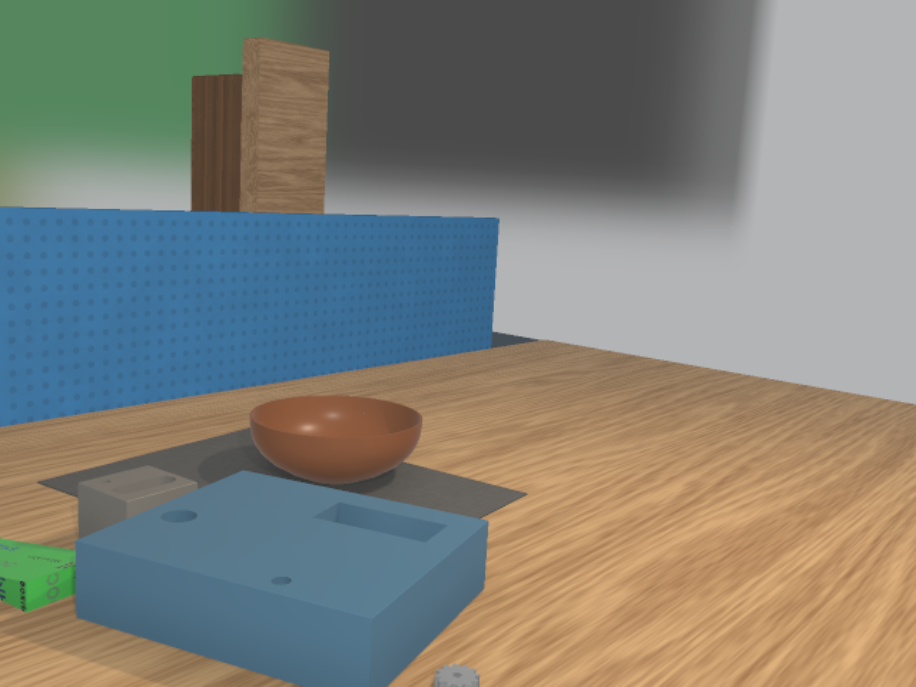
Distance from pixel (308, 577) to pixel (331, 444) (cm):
28
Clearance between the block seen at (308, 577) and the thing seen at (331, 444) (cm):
9
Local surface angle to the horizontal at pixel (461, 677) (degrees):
2
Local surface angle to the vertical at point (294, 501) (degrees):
90
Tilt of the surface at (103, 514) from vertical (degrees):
0
